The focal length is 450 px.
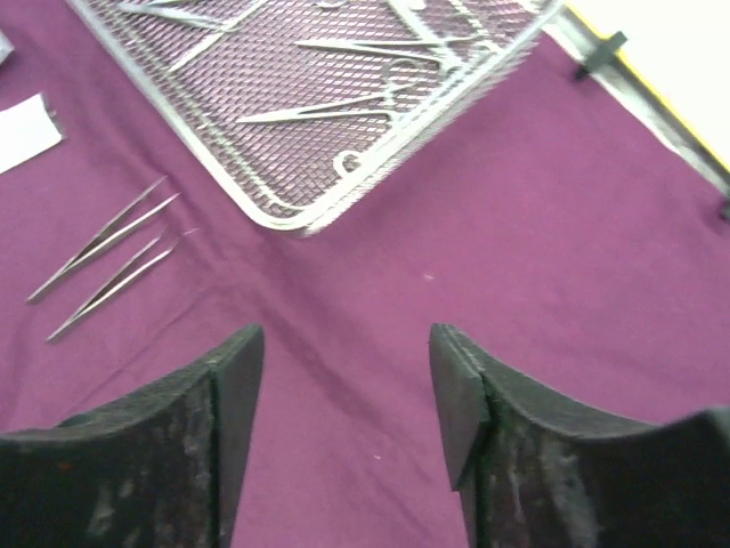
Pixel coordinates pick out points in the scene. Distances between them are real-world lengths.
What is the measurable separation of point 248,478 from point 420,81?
312 millimetres

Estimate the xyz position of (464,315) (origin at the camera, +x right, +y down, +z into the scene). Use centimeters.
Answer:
(7.0, 2.8, 32.1)

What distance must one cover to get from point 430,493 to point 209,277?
0.215 metres

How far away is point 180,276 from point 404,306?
6.39 inches

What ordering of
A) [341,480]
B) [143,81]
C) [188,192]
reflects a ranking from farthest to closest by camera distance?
[188,192], [341,480], [143,81]

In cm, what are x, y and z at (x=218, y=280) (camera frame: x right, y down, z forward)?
(-10.6, 0.3, 32.1)

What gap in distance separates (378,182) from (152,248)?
6.76 inches

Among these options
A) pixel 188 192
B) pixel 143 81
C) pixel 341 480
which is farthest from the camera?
pixel 188 192

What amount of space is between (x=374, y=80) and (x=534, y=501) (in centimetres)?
33.0

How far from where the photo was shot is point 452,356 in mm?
112

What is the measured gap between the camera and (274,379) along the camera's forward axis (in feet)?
1.030

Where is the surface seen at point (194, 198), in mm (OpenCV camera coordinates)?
(-127, -57, 329)

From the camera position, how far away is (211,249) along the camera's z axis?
1.061 ft

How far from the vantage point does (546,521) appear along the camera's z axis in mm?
63

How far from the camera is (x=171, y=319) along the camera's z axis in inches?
12.57

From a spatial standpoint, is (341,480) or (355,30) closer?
(341,480)

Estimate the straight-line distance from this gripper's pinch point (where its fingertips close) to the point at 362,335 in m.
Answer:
0.171

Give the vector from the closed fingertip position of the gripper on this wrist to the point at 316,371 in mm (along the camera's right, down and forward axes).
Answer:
(-29, 49, 165)

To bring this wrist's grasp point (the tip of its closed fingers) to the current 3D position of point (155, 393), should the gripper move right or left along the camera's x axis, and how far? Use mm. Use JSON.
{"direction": "left", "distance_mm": 35}

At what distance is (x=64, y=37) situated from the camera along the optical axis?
0.346m

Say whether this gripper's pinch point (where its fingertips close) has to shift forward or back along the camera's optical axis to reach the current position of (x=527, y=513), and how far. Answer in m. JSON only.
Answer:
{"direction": "back", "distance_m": 0.083}

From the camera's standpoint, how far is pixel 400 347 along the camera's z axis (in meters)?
0.318

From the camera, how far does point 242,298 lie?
0.320 metres

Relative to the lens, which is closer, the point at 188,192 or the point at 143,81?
the point at 143,81

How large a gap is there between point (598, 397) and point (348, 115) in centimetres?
27.1

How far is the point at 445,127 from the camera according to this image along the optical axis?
1.116ft
